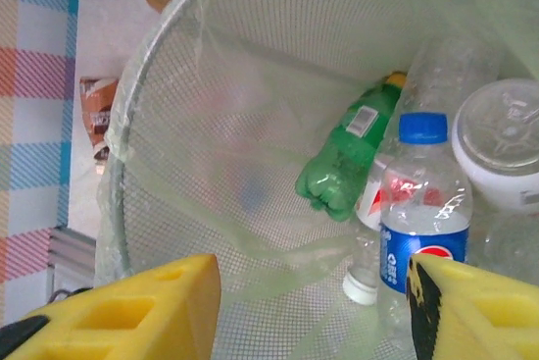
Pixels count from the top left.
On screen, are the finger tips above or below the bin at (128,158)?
The finger tips appear below the bin at (128,158) in the photo.

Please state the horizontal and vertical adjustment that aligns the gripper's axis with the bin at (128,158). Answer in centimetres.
The in-plane displacement from the gripper axis to the bin at (128,158) amounts to 10.3 centimetres to the left and 3.9 centimetres down.

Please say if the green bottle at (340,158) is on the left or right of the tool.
right

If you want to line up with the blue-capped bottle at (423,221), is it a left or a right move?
For the blue-capped bottle at (423,221), it's right.

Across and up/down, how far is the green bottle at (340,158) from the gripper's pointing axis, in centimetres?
Aligning the claw with the green bottle at (340,158) in gripper coordinates takes 2.9 centimetres to the right and 10.7 centimetres down.

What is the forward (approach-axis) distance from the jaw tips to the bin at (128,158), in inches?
4.7 inches ahead.

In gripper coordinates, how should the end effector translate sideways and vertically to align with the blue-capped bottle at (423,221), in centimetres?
You'd move 7.0 centimetres to the right and 8.1 centimetres down.

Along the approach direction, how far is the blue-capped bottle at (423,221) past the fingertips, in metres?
Approx. 0.118 metres.

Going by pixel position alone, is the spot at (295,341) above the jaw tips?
No.

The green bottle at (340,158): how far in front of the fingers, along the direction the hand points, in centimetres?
Close to 23.7 centimetres.

